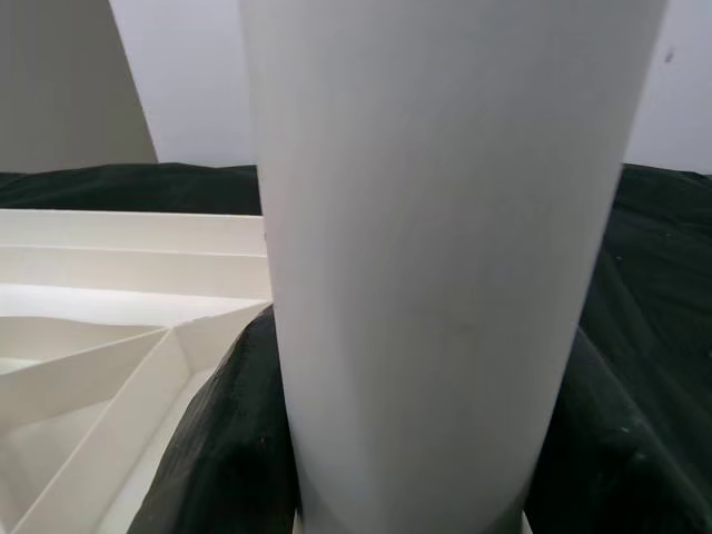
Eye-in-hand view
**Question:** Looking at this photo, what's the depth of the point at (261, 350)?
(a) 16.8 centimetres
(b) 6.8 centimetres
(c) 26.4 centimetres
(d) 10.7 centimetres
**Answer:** b

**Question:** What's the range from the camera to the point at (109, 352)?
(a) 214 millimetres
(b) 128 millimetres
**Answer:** a

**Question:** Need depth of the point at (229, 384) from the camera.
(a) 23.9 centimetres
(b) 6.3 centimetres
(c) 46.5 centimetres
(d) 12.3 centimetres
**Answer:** b

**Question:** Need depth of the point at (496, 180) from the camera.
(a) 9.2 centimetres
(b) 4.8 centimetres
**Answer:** b

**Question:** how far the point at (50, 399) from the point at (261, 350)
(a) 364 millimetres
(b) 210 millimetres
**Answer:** b

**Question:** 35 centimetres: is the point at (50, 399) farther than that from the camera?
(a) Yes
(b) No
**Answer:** b

